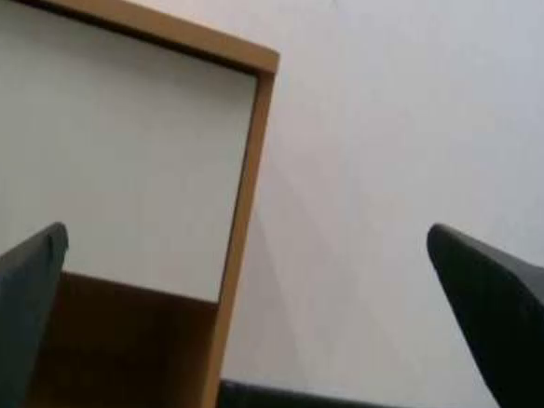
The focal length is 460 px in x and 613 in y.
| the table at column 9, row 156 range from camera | 12.3 inches |
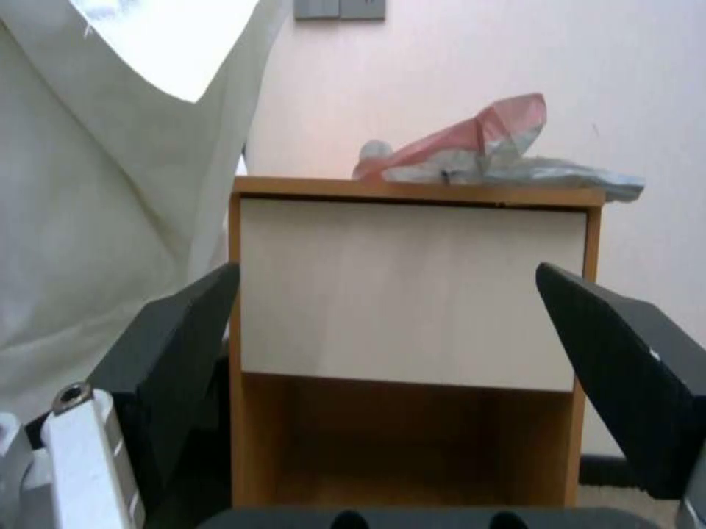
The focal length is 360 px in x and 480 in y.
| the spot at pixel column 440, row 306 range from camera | 14.9 inches |
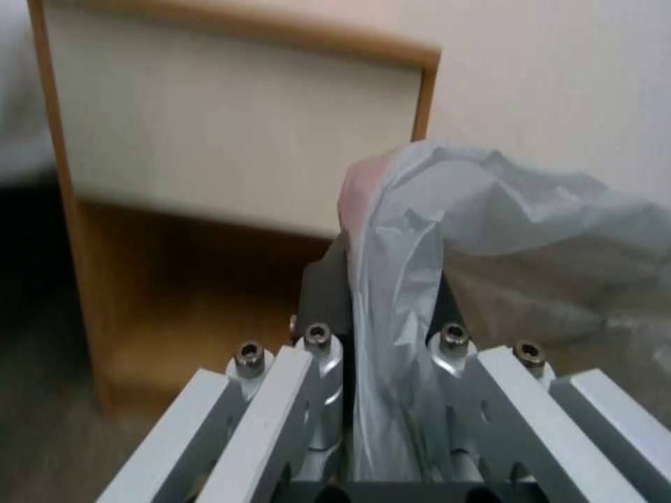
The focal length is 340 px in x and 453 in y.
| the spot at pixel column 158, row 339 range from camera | 21.1 inches |
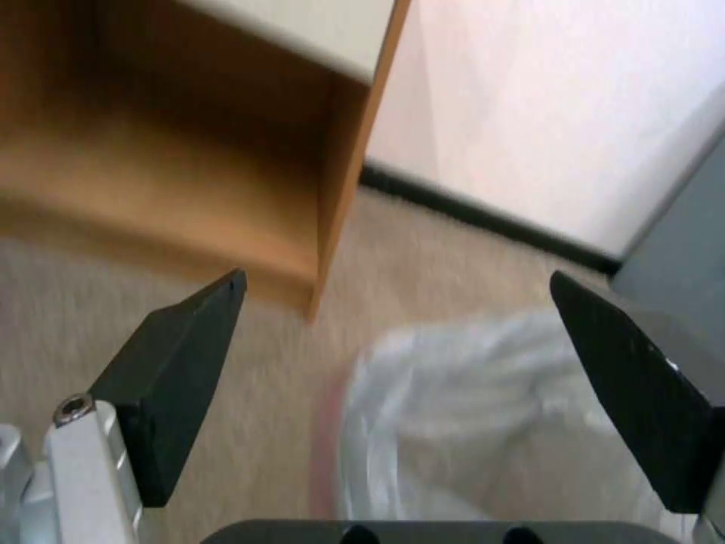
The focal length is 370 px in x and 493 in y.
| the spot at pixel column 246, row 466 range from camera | 15.6 inches |
